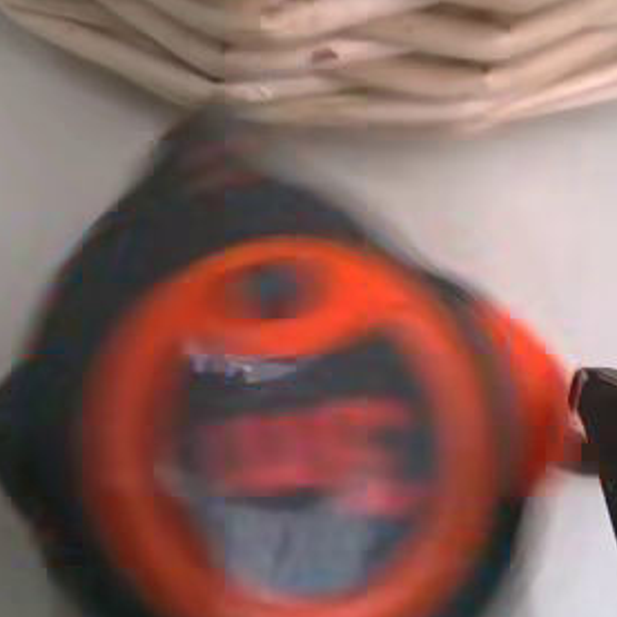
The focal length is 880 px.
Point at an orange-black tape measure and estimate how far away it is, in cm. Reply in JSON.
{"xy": [281, 455], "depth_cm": 7.7}
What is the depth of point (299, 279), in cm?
8.4
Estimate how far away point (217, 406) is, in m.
0.078
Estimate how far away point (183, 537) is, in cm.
7.5
